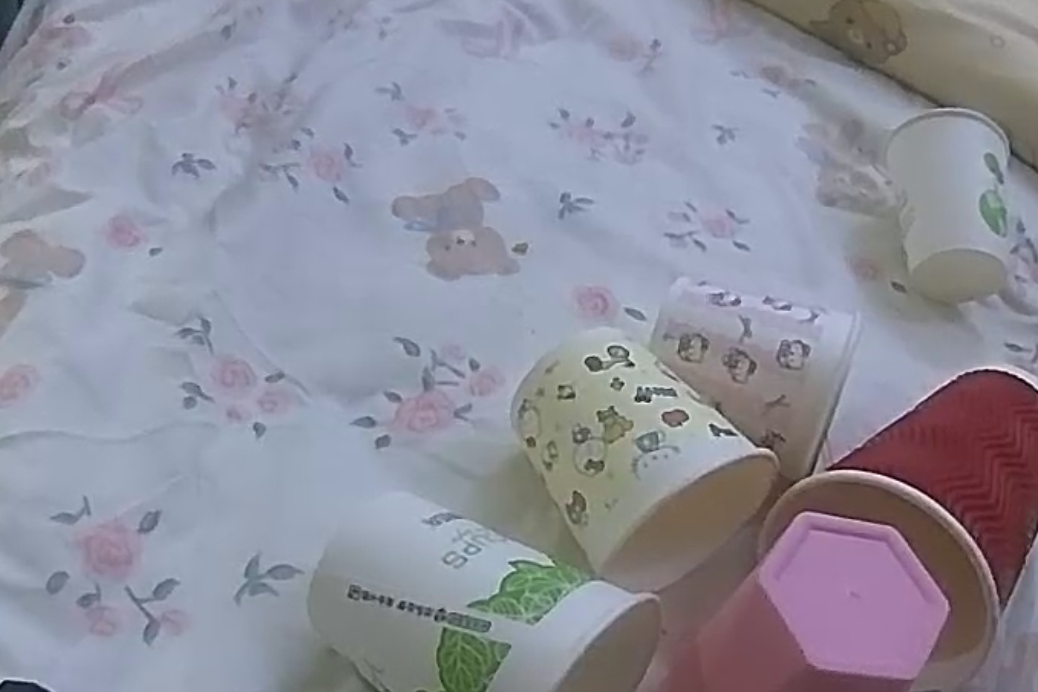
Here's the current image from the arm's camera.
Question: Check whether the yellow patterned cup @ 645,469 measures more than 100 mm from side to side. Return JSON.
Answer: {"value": false}

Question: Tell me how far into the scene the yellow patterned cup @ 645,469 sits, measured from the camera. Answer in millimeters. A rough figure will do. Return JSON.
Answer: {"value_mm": 274}

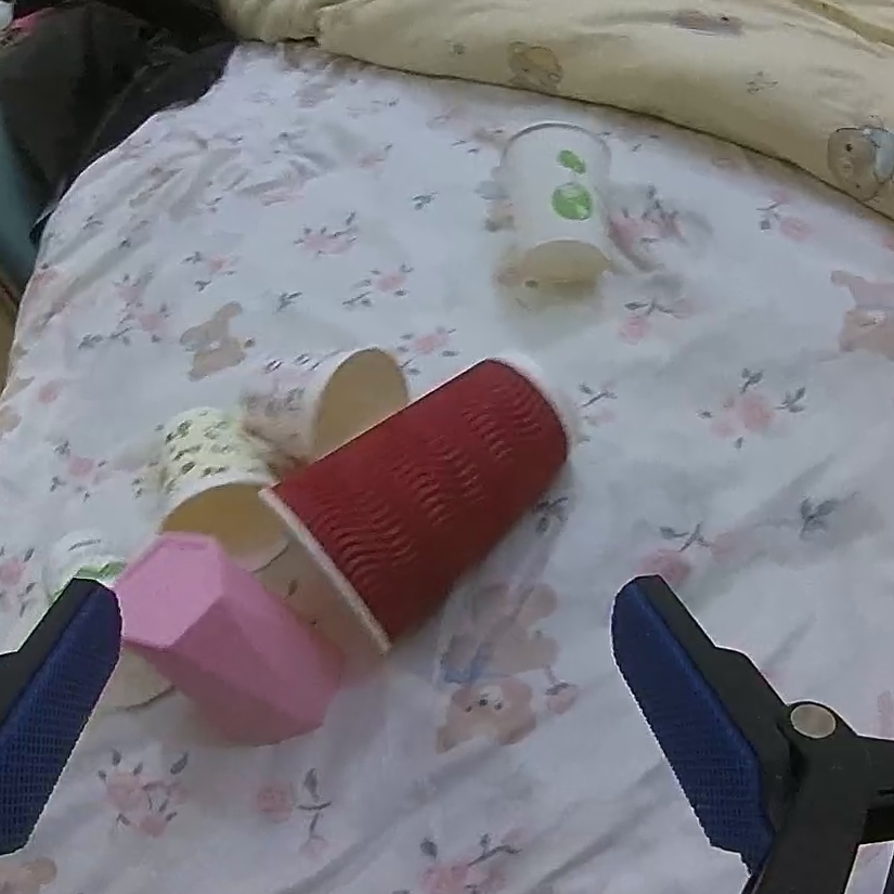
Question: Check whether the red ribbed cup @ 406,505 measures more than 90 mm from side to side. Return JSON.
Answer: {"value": false}

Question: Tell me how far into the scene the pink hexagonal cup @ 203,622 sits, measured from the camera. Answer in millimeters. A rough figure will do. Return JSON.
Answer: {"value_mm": 222}

